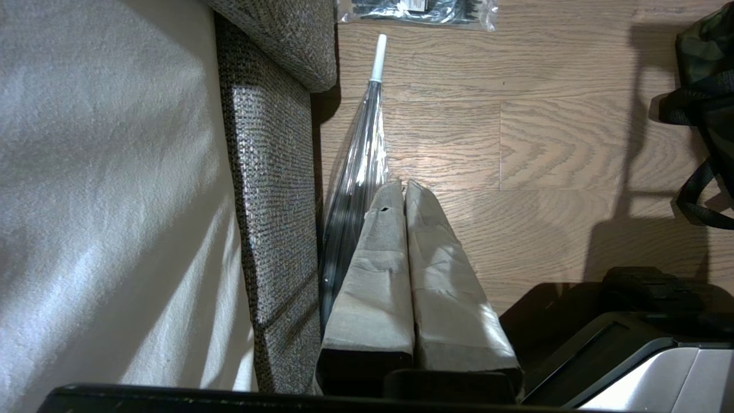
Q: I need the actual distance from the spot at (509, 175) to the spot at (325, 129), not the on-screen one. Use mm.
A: 277
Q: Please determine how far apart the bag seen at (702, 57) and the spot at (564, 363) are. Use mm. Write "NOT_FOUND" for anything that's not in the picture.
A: 448
